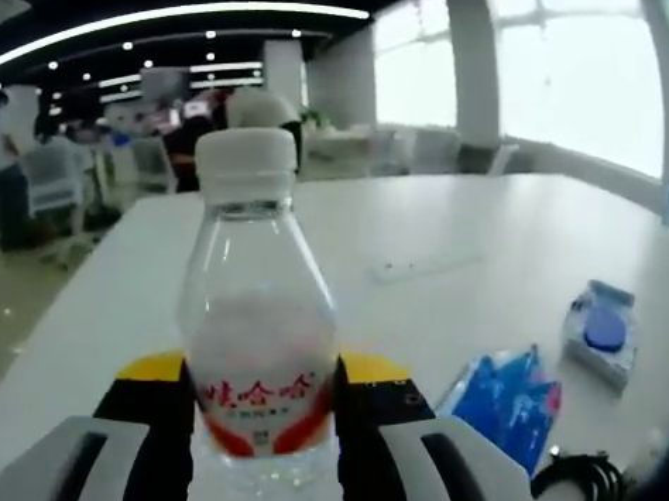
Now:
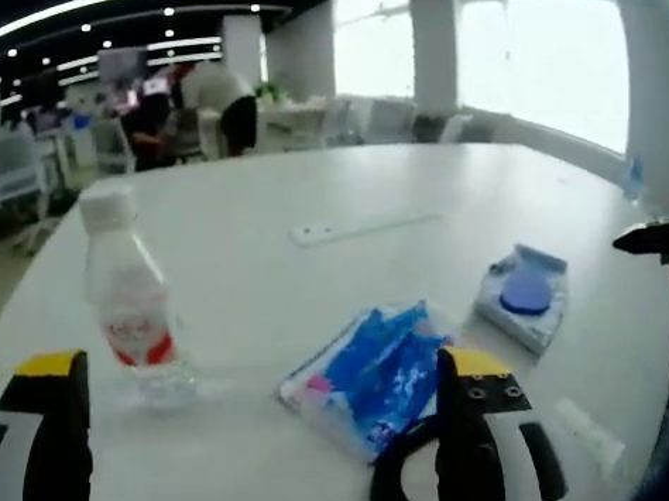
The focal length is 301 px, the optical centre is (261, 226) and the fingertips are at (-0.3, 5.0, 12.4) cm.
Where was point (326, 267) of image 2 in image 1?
[412, 304]
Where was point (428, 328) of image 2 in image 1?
[539, 374]
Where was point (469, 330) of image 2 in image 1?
[560, 370]
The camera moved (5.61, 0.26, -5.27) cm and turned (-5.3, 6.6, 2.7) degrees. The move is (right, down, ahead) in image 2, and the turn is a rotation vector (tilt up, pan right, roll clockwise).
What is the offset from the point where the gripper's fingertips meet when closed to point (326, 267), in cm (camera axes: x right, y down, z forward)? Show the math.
In image 1: (412, 304)
Lens distortion: too large to triangulate
Depth ≈ 37.8 cm
Right of the camera ≈ 8.4 cm
Down from the camera ≈ 5.2 cm
From the fingertips = (right, down, depth) - fingertips = (8.4, 5.2, 37.8) - (-0.3, 5.0, 12.4) = (8.7, 0.2, 25.4) cm
Between the fingers? no
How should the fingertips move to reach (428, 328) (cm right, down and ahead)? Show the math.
In image 1: (539, 374)
Lens distortion: too large to triangulate
Depth ≈ 22.3 cm
Right of the camera ≈ 14.6 cm
Down from the camera ≈ 8.9 cm
From the fingertips = (right, down, depth) - fingertips = (14.6, 8.9, 22.3) - (-0.3, 5.0, 12.4) = (14.9, 3.9, 9.9) cm
Between the fingers? no
